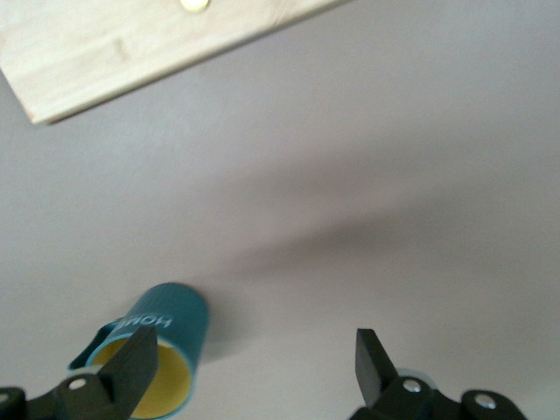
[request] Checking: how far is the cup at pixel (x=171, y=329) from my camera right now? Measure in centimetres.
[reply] 26.0 cm
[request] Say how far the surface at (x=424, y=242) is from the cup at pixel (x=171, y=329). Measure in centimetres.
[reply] 25.7 cm
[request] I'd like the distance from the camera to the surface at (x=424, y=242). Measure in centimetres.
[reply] 35.0 cm
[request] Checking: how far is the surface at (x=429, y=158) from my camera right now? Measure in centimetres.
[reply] 33.1 cm
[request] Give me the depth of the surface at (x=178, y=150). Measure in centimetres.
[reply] 31.5 cm
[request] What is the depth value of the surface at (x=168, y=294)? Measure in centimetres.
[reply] 31.6 cm
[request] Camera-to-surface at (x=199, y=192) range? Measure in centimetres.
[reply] 32.4 cm
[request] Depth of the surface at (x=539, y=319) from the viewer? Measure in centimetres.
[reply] 37.9 cm
